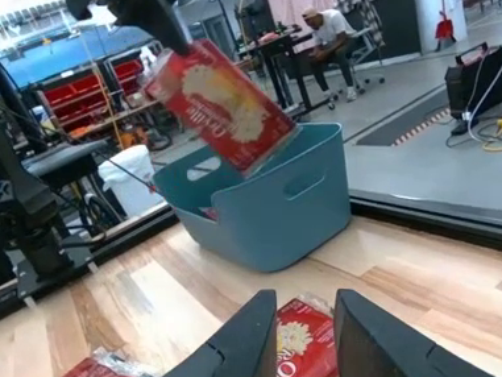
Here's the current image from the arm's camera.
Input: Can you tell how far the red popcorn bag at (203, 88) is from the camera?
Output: The red popcorn bag at (203, 88) lies at roughly 485mm from the camera.
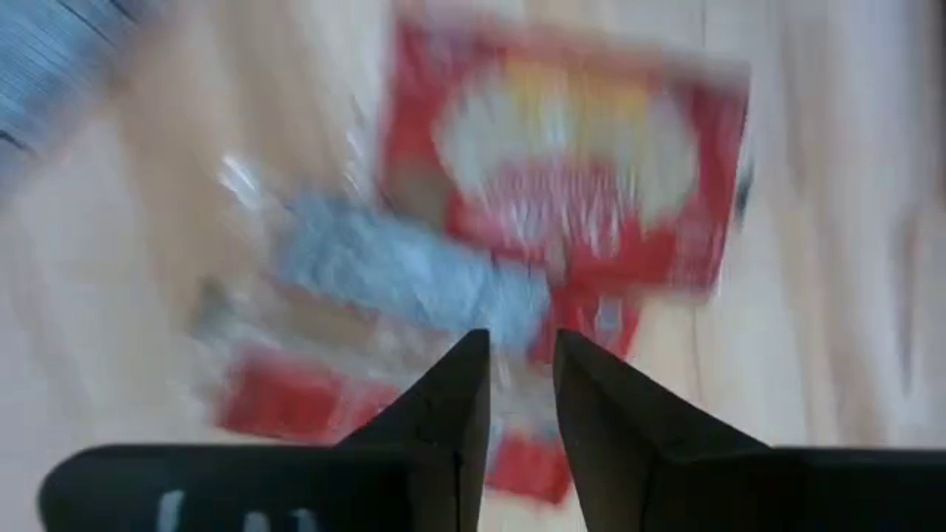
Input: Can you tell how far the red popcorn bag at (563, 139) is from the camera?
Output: The red popcorn bag at (563, 139) lies at roughly 220mm from the camera.
